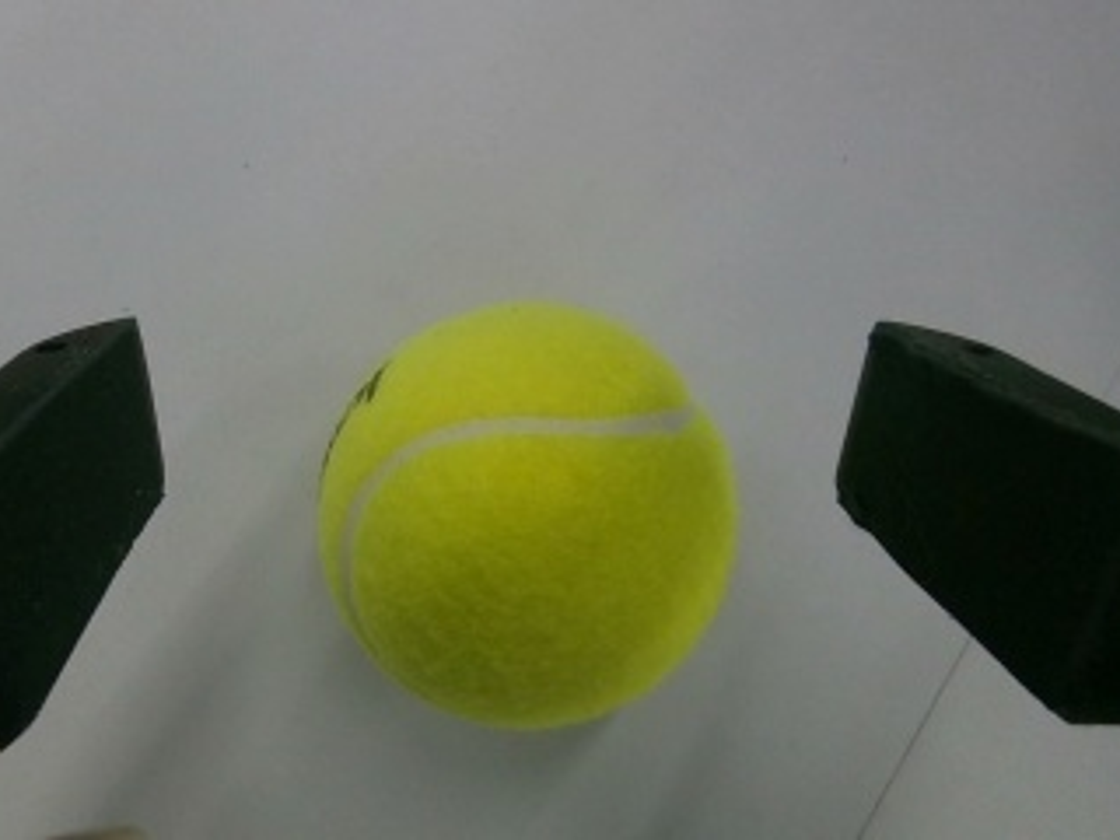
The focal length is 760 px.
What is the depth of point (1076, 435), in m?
0.065
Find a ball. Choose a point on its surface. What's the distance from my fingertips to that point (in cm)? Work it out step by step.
Where the fingertips would meet: at (485, 387), depth ≈ 10.8 cm
Ball: at (526, 512), depth ≈ 9.4 cm
Forward = object depth - fingertip depth = 9.4 - 10.8 = -1.4 cm
Right of the fingertips ≈ 0.5 cm
Down from the fingertips ≈ 1.6 cm
Straight-line distance = √(forward² + right² + down²) = √((-1.4)² + 0.5² + 1.6²) = 2.2 cm
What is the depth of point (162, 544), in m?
0.148
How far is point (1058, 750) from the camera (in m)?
0.160
